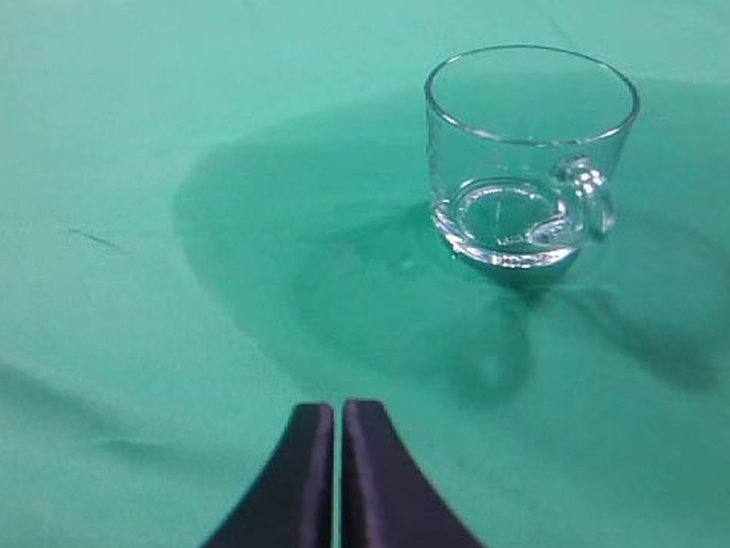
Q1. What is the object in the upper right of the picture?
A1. It is a clear glass cup with a handle.

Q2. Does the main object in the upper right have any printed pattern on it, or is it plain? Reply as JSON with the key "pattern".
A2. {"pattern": "plain"}

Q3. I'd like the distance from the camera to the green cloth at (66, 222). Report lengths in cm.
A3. approx. 37.4 centimeters

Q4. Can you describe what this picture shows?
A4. A clear glass cup with a handle stands on a green surface, casting shadows, with the dark tips of a gripper at the bottom edge.

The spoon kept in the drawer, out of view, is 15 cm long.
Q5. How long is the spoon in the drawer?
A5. The spoon in the drawer is 15 cm long.

